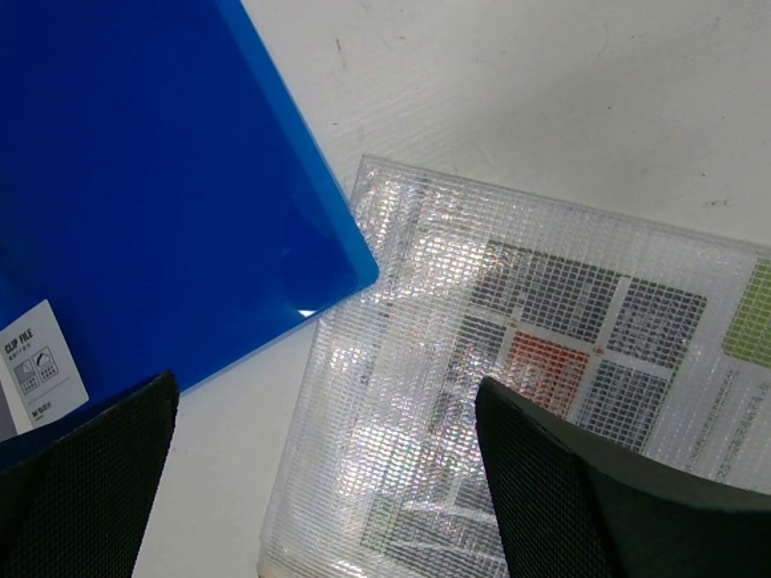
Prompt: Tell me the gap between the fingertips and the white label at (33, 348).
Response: Something like 26.1 cm.

